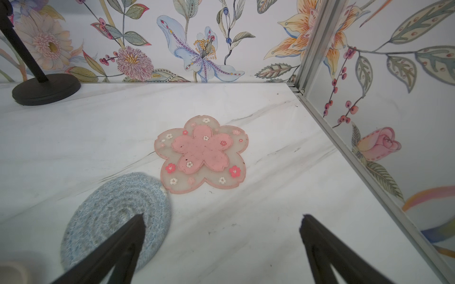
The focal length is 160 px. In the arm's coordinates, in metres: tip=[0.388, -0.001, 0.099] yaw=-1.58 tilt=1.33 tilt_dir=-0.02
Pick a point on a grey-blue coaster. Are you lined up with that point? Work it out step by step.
Grey-blue coaster: pixel (111, 216)
Where the gripper would land if lowered straight down: (216, 266)
Offset right in the picture ≈ -0.117 m
Offset up in the picture ≈ 0.043 m
Picture right, in the arm's axes = (cos(yaw), sin(yaw)) = (cos(-1.58), sin(-1.58)) = (-0.009, -1.000)
Picture up, in the arm's axes = (-sin(yaw), cos(yaw)) = (1.000, -0.009)
Move = offset right × picture right + offset up × picture up = -0.117 × (-0.009, -1.000) + 0.043 × (1.000, -0.009) = (0.044, 0.117) m
Target = tip + move = (0.388, -0.001) + (0.044, 0.117) = (0.432, 0.116) m
Distance to move = √(0.044² + 0.117²) = 0.125 m
Lined up (within 0.02 m)? 0.125 ≥ 0.02, so no
